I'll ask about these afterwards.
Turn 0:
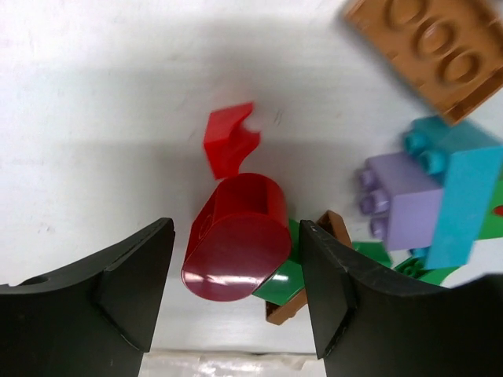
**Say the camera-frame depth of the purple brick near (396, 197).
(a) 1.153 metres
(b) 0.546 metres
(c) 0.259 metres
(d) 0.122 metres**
(d) 0.122 metres

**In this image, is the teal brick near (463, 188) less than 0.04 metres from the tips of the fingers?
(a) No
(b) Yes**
(a) No

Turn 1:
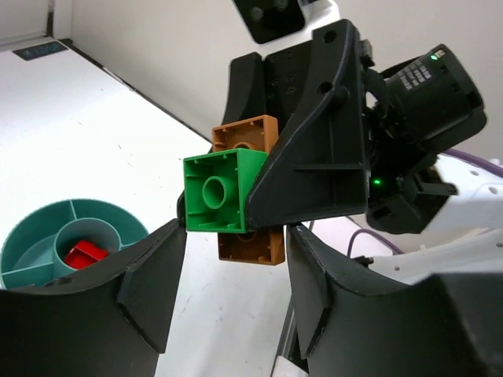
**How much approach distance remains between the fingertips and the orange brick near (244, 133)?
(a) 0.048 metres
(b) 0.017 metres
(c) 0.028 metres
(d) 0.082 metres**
(c) 0.028 metres

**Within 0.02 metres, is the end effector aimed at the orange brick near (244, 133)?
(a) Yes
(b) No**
(b) No

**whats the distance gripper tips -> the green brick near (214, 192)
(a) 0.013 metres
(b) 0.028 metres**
(b) 0.028 metres

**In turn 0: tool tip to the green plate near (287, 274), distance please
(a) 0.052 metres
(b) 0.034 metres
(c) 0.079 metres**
(b) 0.034 metres

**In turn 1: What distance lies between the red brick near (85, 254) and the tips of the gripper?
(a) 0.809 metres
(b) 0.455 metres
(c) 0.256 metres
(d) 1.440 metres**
(c) 0.256 metres

